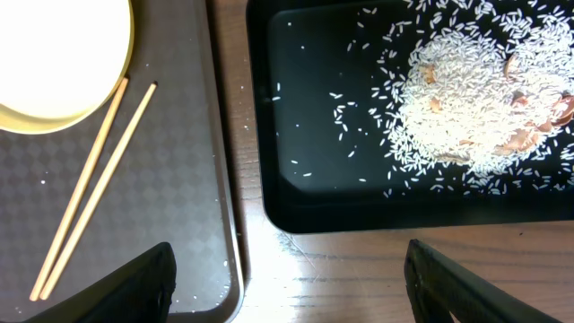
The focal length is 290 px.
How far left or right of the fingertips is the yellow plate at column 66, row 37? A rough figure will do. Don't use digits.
nineteen centimetres left

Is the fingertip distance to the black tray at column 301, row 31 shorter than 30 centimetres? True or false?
true

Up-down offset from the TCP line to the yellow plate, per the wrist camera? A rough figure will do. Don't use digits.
six centimetres up

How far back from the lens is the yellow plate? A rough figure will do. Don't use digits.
twenty-five centimetres

